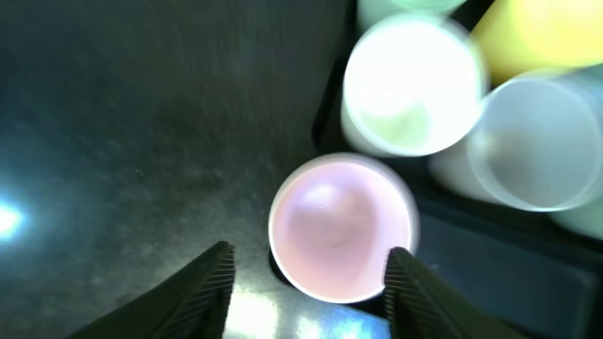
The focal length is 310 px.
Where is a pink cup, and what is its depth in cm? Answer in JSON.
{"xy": [344, 216], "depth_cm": 17.4}
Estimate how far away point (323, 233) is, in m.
0.173
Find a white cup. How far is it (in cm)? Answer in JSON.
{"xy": [415, 80], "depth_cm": 18.4}
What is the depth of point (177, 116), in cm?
25.7
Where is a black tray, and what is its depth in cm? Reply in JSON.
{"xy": [522, 266], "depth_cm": 24.3}
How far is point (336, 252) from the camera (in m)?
0.171
